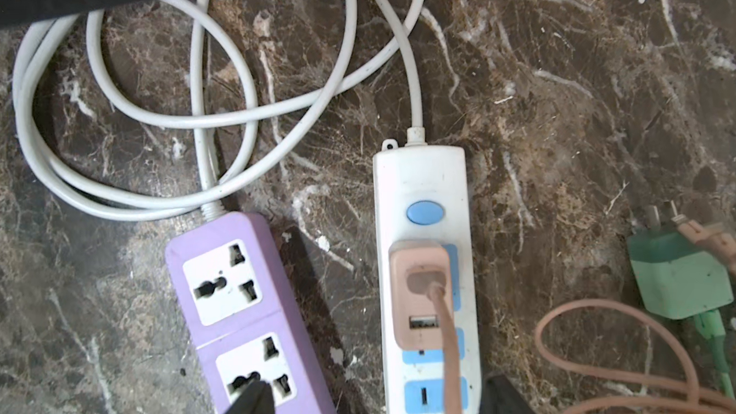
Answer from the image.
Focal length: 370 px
From the wrist camera's view, if the gripper slides left, is it moving away from or toward the purple power strip at (222,260)? Toward.
If a sideways scanning beam hits the purple power strip at (222,260) after the white power strip at (420,173), is it travelling toward the left or right? Left.
